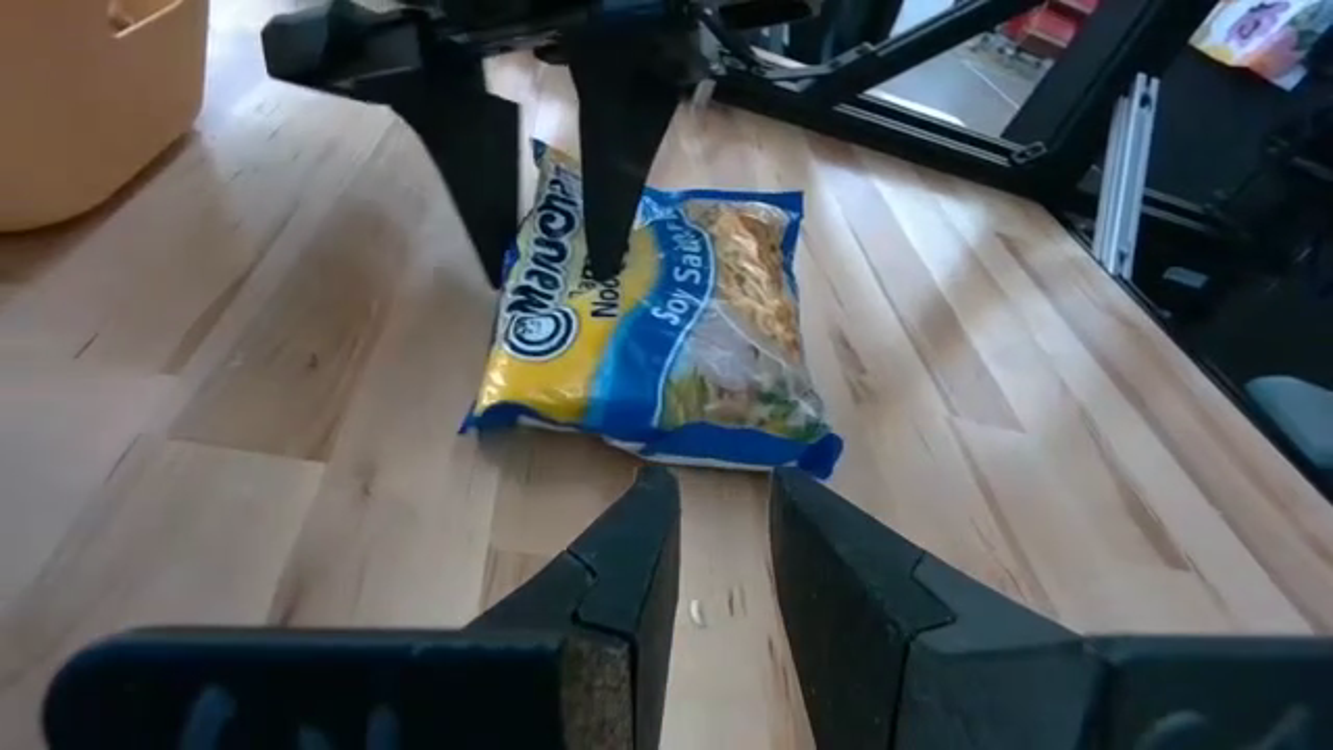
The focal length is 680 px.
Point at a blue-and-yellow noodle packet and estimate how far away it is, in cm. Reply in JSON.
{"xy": [650, 361], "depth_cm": 19.8}
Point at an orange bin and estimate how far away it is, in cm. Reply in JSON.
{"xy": [98, 59], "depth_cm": 18.6}
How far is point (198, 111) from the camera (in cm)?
25.9
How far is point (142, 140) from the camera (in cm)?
22.1
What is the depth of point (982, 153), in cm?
54.7
